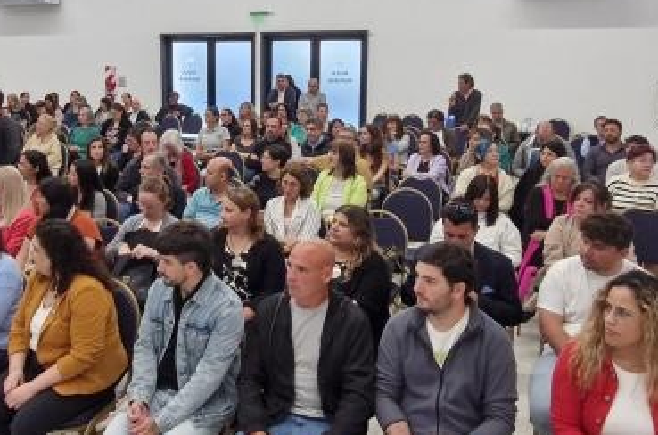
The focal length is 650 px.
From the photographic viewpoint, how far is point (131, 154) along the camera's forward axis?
737 centimetres

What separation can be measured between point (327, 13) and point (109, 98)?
4.03 m

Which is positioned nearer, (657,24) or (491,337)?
(491,337)

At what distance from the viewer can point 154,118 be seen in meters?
11.6

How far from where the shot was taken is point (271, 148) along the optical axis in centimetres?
544

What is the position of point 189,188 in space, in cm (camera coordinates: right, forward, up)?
(-129, 569, 28)

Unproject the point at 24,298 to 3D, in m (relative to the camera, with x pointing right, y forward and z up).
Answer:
(-1.37, 2.74, -0.36)

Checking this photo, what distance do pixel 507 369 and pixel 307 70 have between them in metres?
9.72

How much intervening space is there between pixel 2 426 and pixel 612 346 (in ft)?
7.66

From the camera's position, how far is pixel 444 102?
1101 centimetres

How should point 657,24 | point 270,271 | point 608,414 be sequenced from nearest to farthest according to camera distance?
point 608,414 < point 270,271 < point 657,24

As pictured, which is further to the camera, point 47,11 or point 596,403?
point 47,11

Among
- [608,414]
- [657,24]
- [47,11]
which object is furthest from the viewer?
[47,11]

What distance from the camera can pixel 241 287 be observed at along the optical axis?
3.23 metres

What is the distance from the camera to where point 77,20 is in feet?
39.3

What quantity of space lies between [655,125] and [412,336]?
9396 mm

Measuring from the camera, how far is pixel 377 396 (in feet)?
8.23

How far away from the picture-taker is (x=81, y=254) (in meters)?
2.60

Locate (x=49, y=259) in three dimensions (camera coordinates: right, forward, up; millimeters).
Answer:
(-1173, 2546, -172)

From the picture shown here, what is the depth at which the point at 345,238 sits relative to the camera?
10.1 feet

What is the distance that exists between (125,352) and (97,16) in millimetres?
10865

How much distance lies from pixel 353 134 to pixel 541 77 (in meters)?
4.20

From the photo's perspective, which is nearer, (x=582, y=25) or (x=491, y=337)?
(x=491, y=337)
